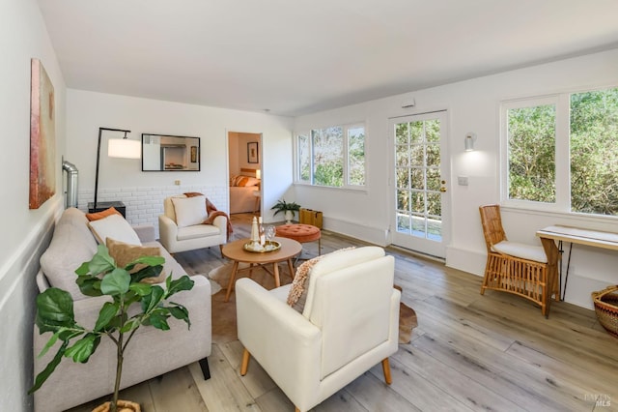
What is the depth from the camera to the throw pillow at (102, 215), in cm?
264.1
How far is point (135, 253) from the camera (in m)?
1.88
